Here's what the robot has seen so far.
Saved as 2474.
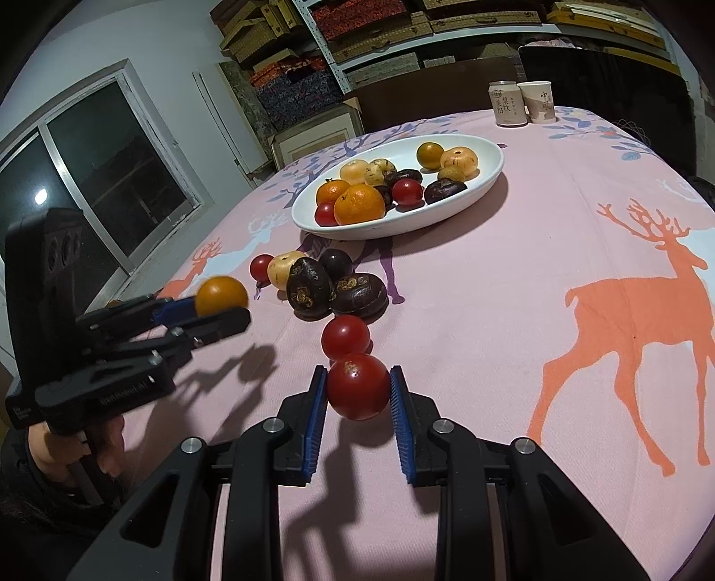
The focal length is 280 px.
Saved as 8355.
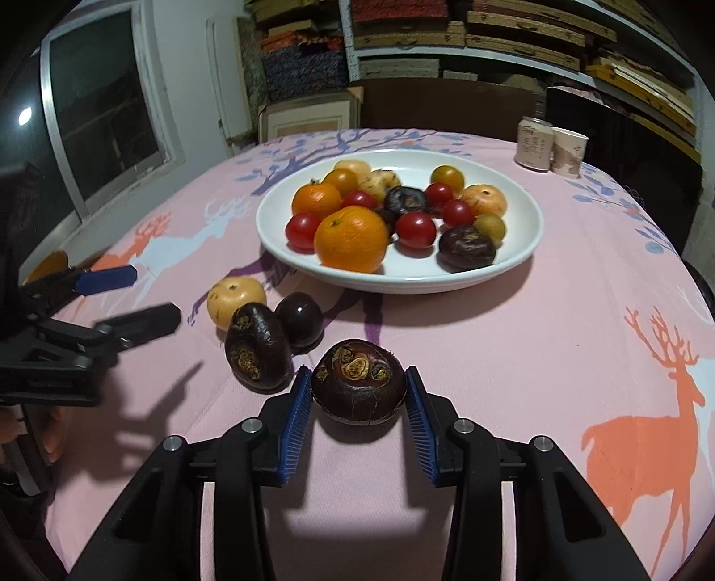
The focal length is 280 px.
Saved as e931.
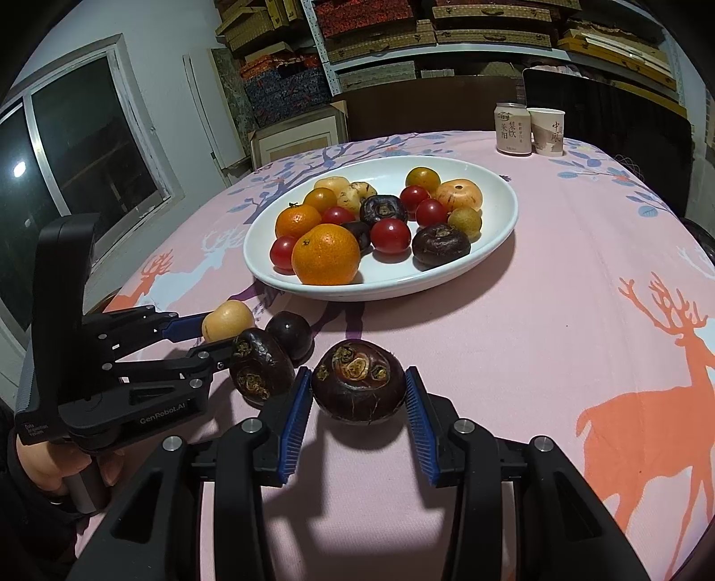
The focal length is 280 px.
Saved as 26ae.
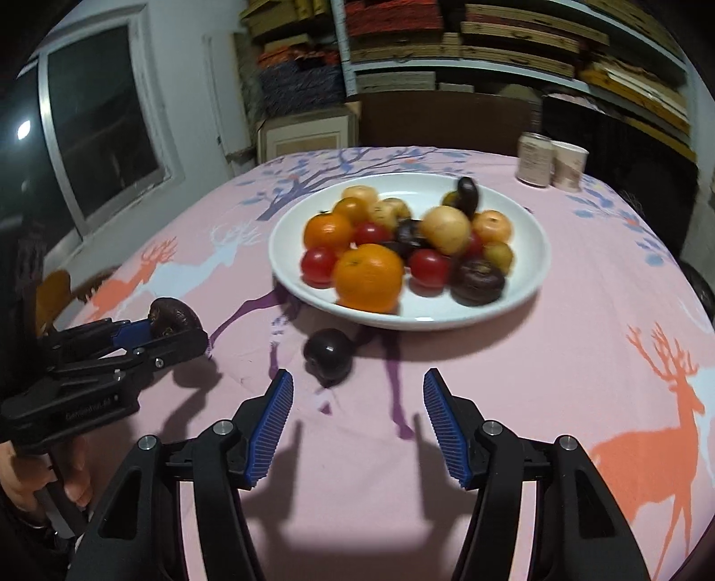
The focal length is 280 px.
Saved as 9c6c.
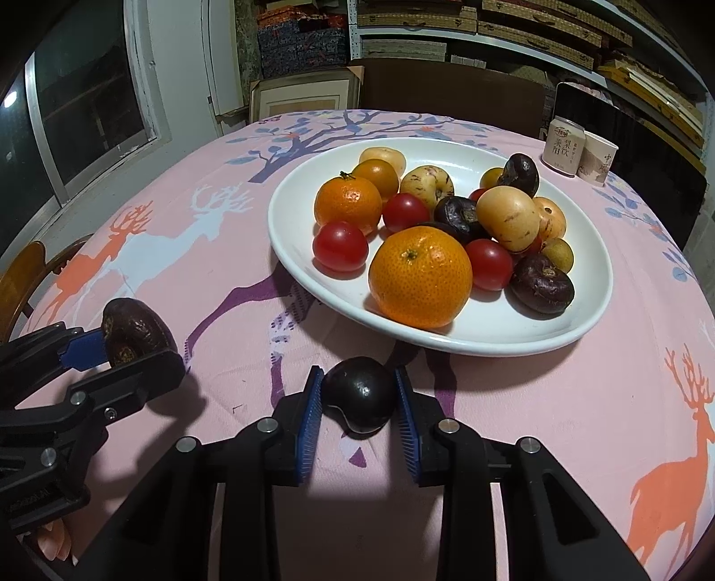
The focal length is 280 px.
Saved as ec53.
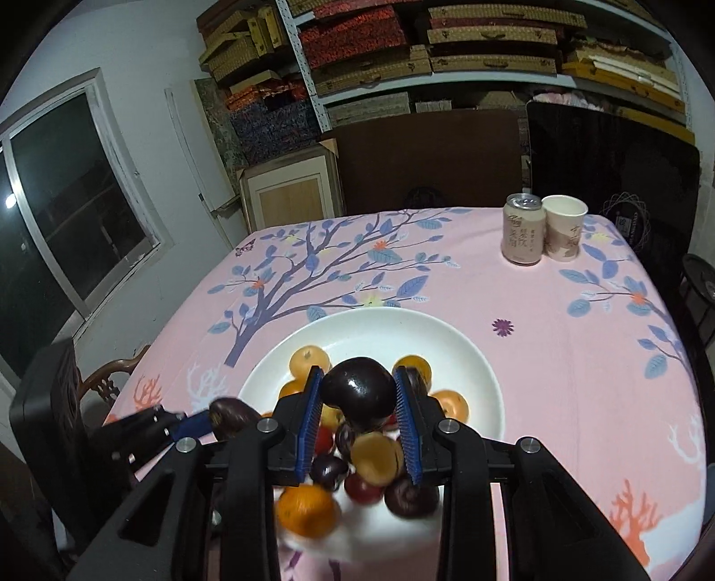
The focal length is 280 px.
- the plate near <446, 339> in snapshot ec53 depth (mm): 267
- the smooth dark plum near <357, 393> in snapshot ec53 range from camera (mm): 101
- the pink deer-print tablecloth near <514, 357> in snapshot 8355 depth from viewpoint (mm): 143
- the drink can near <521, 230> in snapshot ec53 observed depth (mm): 318
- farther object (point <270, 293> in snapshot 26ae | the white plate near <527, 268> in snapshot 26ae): point <270, 293> in snapshot 26ae
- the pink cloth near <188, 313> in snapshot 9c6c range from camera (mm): 161
